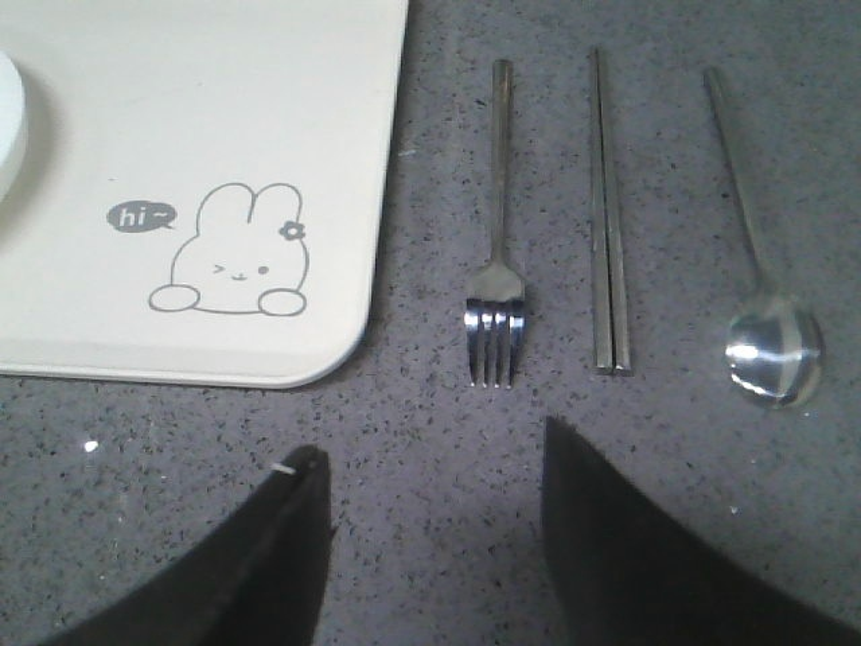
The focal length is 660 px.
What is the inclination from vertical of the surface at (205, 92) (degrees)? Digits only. 90
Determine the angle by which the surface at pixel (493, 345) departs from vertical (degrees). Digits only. 79
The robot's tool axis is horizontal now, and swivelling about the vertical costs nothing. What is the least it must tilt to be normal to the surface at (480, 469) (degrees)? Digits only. 90
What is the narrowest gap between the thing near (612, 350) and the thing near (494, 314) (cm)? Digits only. 2.9
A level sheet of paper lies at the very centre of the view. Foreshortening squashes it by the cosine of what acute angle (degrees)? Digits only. 28
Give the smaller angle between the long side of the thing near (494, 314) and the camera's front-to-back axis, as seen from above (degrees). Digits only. 7
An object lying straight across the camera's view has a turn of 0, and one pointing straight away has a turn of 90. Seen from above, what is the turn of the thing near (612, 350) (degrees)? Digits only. 84
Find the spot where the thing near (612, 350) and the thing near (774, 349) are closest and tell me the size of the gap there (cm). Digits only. 3.7
